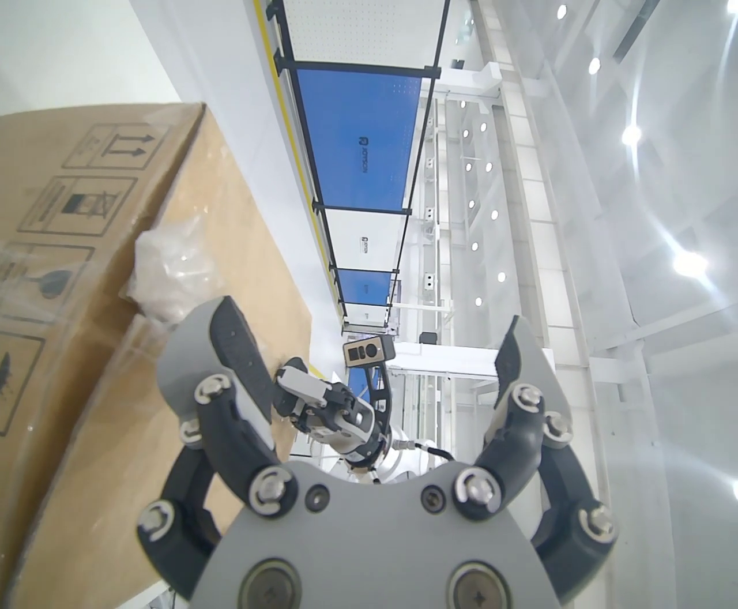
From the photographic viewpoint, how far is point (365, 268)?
4346 mm

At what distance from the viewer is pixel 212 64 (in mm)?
1211

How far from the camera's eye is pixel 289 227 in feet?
8.196

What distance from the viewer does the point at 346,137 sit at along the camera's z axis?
2.386 m

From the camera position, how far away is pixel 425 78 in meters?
1.907

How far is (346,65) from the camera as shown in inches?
73.60

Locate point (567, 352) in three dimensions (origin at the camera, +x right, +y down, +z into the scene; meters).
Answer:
(3.377, 0.845, 4.790)

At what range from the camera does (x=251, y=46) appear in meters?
1.493

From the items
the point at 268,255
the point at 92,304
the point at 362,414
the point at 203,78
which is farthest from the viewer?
the point at 203,78

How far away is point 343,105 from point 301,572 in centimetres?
265.5

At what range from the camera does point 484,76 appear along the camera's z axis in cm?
617.9

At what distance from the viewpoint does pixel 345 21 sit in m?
1.626

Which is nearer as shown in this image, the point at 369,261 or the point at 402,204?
the point at 402,204

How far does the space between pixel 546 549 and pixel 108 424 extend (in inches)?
6.04

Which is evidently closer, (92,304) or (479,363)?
(92,304)

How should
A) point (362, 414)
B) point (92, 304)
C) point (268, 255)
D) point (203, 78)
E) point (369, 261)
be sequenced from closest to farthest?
point (92, 304) < point (268, 255) < point (362, 414) < point (203, 78) < point (369, 261)

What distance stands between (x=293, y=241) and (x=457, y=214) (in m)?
6.366

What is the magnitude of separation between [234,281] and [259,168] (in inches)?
78.31

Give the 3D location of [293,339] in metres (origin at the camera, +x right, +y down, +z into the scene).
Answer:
(-0.100, 0.042, 0.332)

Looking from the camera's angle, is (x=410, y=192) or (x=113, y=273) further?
(x=410, y=192)

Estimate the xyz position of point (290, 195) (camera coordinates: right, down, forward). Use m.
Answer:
(-0.760, -0.967, 2.411)

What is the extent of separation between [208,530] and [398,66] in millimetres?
2476

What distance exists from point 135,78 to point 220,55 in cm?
150.4
